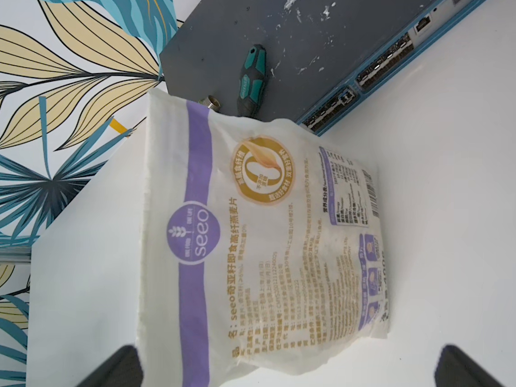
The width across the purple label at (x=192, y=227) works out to 2.7 centimetres.
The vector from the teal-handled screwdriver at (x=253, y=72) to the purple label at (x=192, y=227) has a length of 21.8 centimetres.
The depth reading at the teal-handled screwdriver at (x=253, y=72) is 33.4 centimetres.
